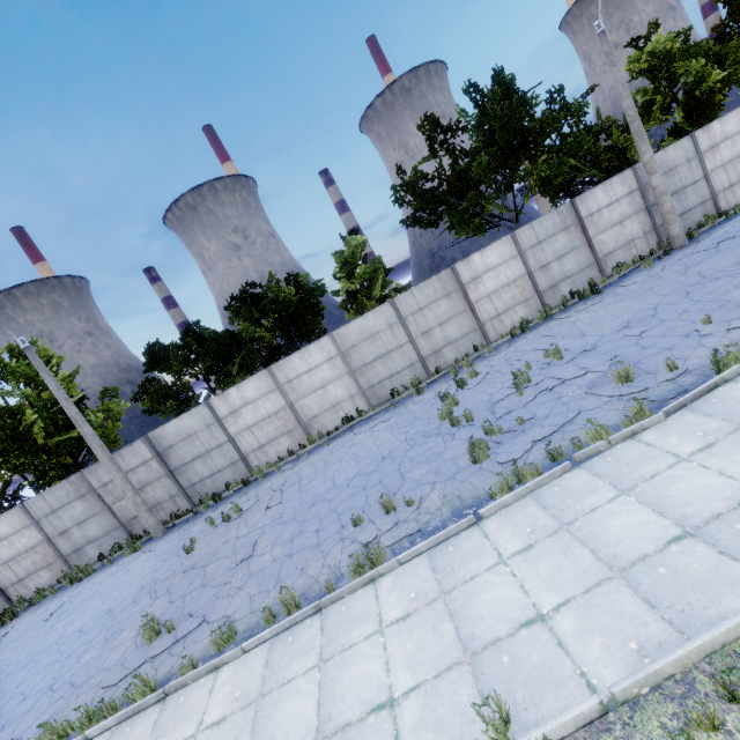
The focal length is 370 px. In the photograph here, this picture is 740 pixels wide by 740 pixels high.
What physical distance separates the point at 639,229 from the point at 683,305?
26.5ft

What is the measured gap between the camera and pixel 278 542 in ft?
30.3

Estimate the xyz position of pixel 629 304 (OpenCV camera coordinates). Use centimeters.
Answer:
(842, -212, 1201)

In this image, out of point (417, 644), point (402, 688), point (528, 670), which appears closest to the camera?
point (528, 670)

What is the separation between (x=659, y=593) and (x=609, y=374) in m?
5.17

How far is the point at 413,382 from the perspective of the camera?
15.6 meters

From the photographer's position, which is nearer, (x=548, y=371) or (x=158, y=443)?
(x=548, y=371)

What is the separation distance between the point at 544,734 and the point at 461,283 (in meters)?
14.1

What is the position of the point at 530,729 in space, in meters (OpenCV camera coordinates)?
(1.49, 3.34, 3.44)

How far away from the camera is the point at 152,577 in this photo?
1130 cm

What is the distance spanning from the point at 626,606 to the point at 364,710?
3.20 meters

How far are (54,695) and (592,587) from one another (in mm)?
11080

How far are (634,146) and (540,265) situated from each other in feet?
31.3

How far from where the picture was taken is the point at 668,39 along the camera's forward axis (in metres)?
16.9

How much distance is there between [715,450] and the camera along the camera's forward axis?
5.22 meters

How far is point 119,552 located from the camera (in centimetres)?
1503

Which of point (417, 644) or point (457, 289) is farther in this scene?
point (457, 289)

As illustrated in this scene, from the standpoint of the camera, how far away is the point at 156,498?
15.6 meters

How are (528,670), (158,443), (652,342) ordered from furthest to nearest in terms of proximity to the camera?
1. (158,443)
2. (652,342)
3. (528,670)

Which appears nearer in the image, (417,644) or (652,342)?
(417,644)

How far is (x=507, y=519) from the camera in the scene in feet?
19.7

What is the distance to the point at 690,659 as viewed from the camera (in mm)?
3260

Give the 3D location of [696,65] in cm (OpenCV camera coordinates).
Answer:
(1457, -1359, 1650)
